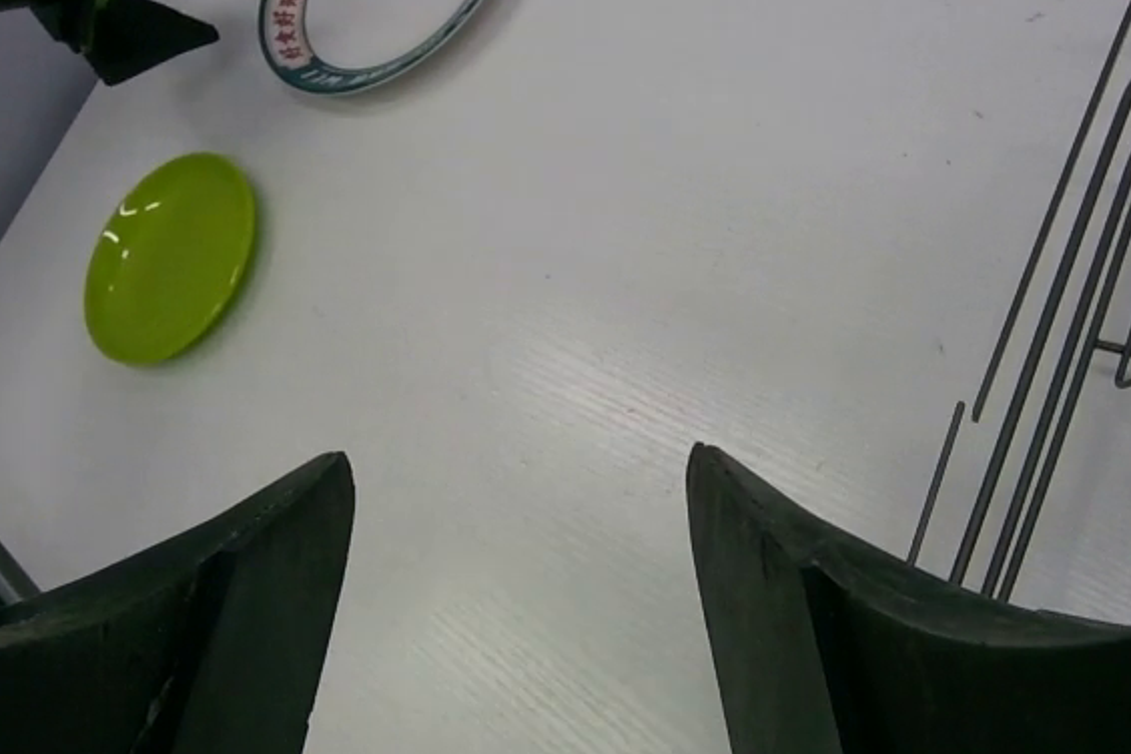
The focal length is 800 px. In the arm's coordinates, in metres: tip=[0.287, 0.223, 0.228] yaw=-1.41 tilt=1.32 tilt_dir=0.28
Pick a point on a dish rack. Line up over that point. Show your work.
Dish rack: pixel (1029, 480)
Where the gripper would land: (749, 594)
Error right in the image ≈ 0.107 m
Error up in the image ≈ 0.032 m
Image right, in the arm's axes = (cos(yaw), sin(yaw)) = (cos(-1.41), sin(-1.41)) = (0.160, -0.987)
Image up, in the arm's axes = (-sin(yaw), cos(yaw)) = (0.987, 0.160)
Move = error right * image right + error up * image up = 0.107 * (0.160, -0.987) + 0.032 * (0.987, 0.160) = (0.049, -0.100) m
Goal = tip + move = (0.287, 0.223) + (0.049, -0.100) = (0.336, 0.123) m
Length of the move = sqrt(0.049^2 + (-0.100)^2) = 0.111 m
Already lined up (within 0.02 m)? 0.111 >= 0.02, so no
